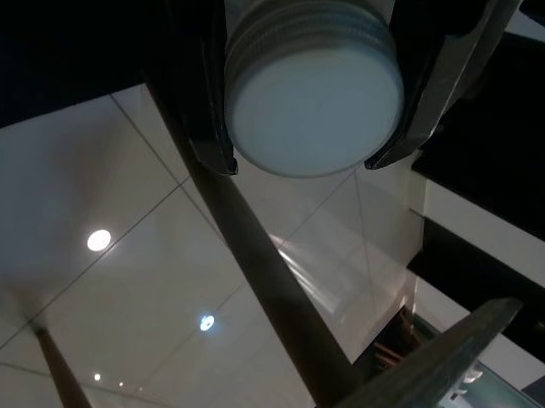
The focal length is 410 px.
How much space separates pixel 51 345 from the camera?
87.7cm

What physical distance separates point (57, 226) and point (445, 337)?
33.16 inches

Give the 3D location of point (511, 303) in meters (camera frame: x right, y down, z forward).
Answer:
(0.173, 0.072, 0.291)

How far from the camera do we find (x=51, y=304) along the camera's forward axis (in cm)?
92.2

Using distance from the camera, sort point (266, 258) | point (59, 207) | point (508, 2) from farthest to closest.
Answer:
1. point (59, 207)
2. point (266, 258)
3. point (508, 2)

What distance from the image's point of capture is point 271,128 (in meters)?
0.072

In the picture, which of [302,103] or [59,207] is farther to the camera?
[59,207]

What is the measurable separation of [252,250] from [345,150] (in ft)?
1.295

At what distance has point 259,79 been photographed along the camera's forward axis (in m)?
0.066

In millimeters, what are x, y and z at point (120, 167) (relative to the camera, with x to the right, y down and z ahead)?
(-331, -81, 877)

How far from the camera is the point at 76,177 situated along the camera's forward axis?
0.826m

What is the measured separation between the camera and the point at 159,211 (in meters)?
1.007

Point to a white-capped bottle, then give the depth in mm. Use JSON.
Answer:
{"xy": [313, 91], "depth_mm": 67}

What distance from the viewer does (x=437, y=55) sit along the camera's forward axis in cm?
7.3

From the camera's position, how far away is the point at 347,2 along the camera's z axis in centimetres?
6.9

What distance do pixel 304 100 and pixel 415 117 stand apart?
0.025m

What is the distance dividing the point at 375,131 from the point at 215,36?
3.3cm

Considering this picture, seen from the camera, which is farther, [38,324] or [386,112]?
[38,324]
